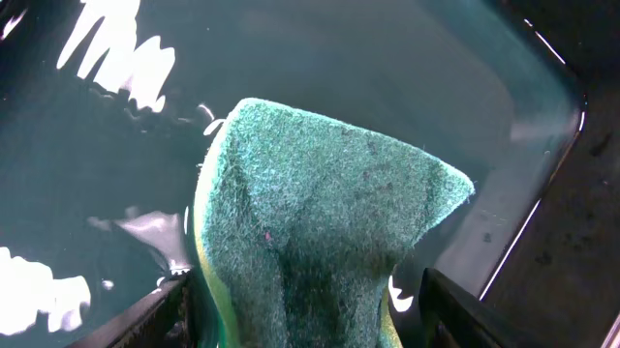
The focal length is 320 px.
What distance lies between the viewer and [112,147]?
3.47 inches

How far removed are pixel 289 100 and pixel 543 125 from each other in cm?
10.2

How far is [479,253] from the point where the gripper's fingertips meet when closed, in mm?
72

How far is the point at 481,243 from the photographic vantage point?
122mm

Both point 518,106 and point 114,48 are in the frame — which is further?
point 518,106

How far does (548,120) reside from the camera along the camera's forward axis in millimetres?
124

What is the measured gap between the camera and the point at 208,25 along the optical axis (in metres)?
0.091

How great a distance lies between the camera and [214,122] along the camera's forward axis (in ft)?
0.309

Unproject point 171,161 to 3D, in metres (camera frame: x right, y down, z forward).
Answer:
(-0.041, -0.004, 0.092)

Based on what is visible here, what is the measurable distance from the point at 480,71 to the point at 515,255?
0.233ft

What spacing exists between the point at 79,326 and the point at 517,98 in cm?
16.7

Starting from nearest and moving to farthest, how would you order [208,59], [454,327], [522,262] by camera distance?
[454,327] < [208,59] < [522,262]

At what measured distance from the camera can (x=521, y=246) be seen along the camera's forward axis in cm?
11.9

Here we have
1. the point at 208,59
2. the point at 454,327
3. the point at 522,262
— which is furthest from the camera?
the point at 522,262

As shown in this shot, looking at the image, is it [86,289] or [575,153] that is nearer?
[86,289]

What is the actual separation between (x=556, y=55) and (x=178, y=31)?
0.133 m

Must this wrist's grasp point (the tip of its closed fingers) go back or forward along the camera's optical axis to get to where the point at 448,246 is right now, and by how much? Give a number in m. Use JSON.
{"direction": "forward", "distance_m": 0.023}

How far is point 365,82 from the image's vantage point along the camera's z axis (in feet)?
0.345

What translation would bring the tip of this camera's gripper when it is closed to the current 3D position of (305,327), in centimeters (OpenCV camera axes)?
(0.0, 0.6, -1.5)

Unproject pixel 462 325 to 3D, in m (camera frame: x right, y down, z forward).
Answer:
(0.033, 0.033, 0.068)

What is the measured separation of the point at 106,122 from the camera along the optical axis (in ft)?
0.286

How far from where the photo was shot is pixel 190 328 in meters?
0.088

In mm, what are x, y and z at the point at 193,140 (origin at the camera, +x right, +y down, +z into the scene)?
(-35, -10, 93)

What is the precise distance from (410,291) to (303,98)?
7.9 cm

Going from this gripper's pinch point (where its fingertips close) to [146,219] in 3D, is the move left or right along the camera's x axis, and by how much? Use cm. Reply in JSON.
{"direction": "left", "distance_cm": 4.7}

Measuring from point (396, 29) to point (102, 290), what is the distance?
12.3cm
